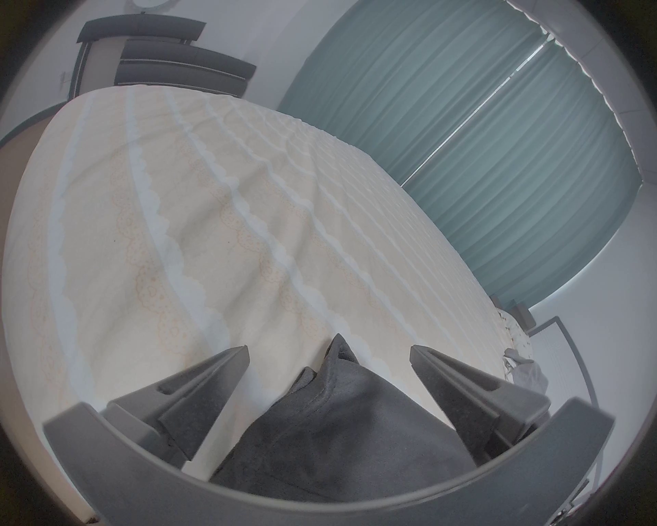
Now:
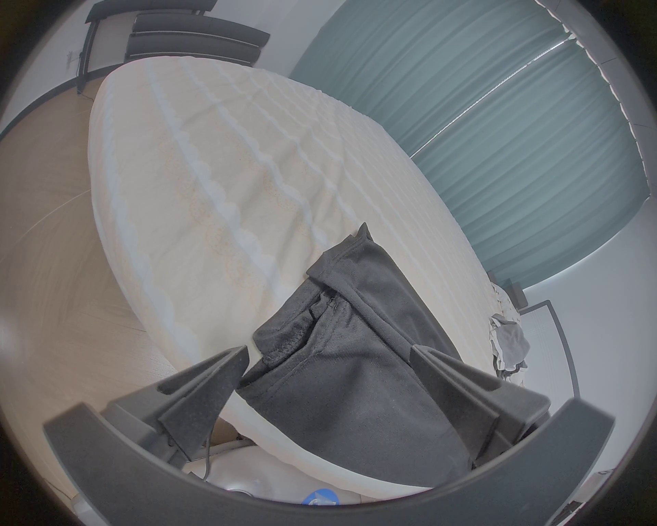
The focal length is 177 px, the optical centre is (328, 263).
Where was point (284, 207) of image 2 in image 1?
[175, 338]
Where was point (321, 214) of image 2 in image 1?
[255, 331]
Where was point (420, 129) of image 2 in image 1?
[409, 155]
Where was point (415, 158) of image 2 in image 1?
[407, 186]
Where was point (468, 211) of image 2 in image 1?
[466, 235]
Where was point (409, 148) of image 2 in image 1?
[400, 176]
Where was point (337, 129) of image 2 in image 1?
[313, 161]
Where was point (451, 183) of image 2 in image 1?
[446, 207]
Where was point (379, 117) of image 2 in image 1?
[367, 147]
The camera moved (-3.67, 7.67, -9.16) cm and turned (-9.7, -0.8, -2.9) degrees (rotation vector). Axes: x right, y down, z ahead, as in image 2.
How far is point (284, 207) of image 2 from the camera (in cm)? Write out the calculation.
Same point in image 1: (175, 338)
Lens distortion: too large to triangulate
Depth by eye ≈ 16.7 cm
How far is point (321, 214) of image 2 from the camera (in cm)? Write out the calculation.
Same point in image 1: (255, 331)
Lens distortion: small
Corrected for the turn = (255, 331) rotated by (9.7, 0.8, 2.9) degrees = (259, 295)
Disparity in y = 295 - 214 = 81 px
Pixels from centre = 295 - 263 = 32 px
Depth = (focal length * move down - pixels from centre * move ahead) / disparity = (177 * 7.67 - 32 * (-9.16)) / 81 = (1357.59 - (-293.12)) / 81 = 1650.71 / 81 = 20.4 cm
